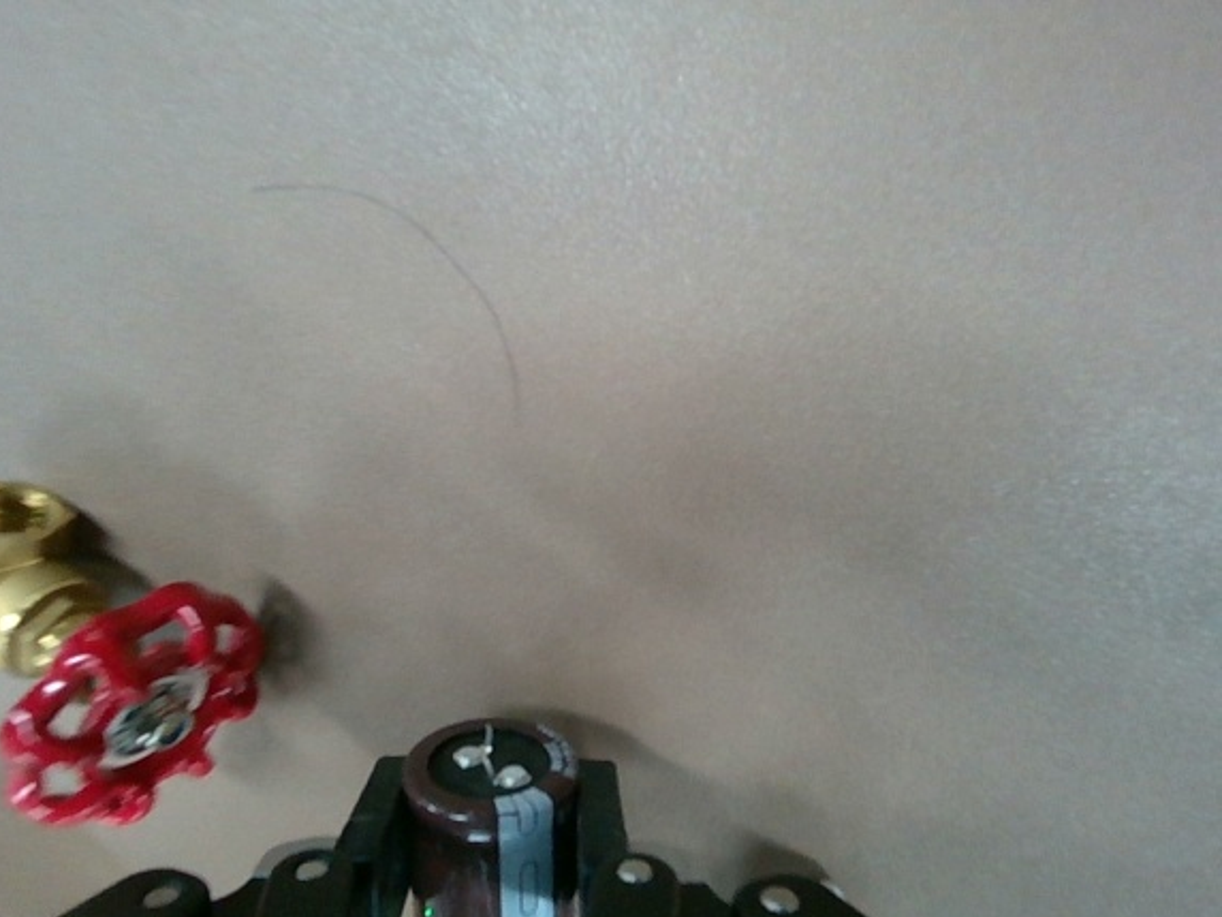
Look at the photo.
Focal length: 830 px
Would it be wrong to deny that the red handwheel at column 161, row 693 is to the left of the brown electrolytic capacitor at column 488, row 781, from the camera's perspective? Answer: yes
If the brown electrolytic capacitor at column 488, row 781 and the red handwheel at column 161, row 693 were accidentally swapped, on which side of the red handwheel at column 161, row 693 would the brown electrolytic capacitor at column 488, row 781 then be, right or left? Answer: left
